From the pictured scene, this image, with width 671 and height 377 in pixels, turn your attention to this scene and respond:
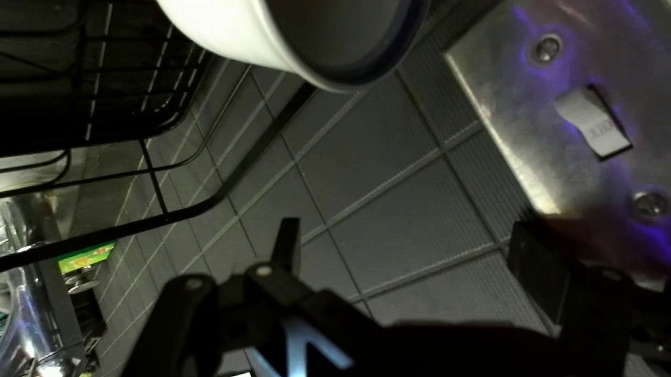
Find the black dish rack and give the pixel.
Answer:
(158, 214)

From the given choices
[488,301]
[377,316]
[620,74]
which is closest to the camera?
[620,74]

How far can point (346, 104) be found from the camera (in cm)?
21.2

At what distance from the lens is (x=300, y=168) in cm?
25.4

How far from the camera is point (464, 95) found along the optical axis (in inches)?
6.37

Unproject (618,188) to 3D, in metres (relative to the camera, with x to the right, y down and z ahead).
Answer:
(0.094, 0.000, 0.128)

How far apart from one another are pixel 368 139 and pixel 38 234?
0.391m

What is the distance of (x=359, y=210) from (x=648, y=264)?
13.2 centimetres

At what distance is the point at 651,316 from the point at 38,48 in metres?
0.285

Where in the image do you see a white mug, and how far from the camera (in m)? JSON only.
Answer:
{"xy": [230, 31], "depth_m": 0.127}

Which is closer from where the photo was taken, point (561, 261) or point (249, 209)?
point (561, 261)

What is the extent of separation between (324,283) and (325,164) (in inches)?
3.36

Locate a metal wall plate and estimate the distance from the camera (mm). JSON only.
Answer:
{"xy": [503, 99], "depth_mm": 147}

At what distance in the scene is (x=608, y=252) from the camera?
0.442ft

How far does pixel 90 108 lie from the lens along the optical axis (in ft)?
0.869

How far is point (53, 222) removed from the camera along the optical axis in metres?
0.416

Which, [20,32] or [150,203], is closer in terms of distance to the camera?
[20,32]

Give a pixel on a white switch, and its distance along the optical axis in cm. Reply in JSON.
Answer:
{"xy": [593, 123], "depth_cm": 12.5}

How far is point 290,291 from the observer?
0.102 m

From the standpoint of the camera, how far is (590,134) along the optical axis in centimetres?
12.7

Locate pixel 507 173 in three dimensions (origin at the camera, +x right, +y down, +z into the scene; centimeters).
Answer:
(7.0, -0.6, 15.7)
